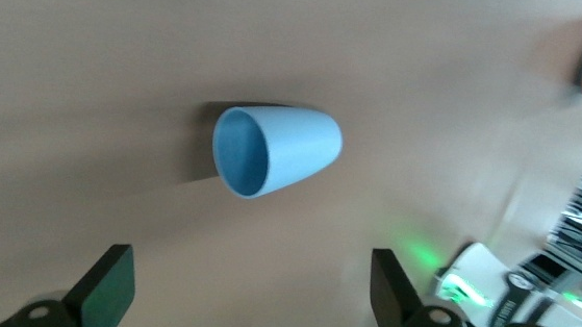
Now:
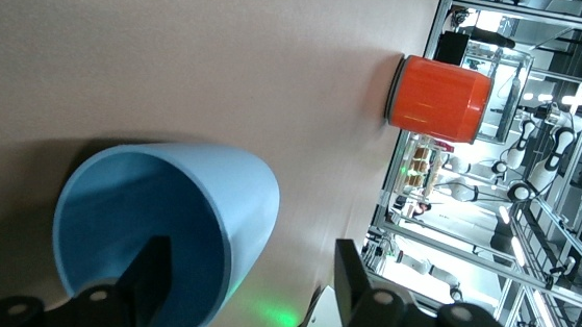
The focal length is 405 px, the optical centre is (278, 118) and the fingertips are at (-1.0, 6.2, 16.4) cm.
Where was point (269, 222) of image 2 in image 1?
[321, 159]
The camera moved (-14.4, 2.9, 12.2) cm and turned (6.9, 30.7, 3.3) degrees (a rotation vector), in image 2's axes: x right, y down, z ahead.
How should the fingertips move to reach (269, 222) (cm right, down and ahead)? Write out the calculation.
In image 1: (321, 159)
Lens distortion: small
Corrected for the turn = (321, 159) rotated by (-6.9, -30.7, -3.3) degrees = (95, 221)
Shift in x = 95 - 269 = -174 px
Pixels from centre = 95 - 278 = -183 px
Depth = (focal length · move right - pixels from centre · move ahead) / shift = (405 · (-14.4) - (-183) · 12.2) / (-174) = (-5832 - (-2232.6)) / (-174) = -3599.4 / (-174) = 20.7 cm
Right of the camera = (x - centre x) · depth / focal length = (269 - 278) · 20.7 / 405 = -0.5 cm
Down from the camera = (y - centre y) · depth / focal length = (222 - 118) · 20.7 / 405 = 5.3 cm
From the fingertips = (right, down, depth) - fingertips = (-0.5, 5.3, 20.7) - (-1.0, 6.2, 16.4) = (0.5, -0.9, 4.3) cm
Between the fingers? no
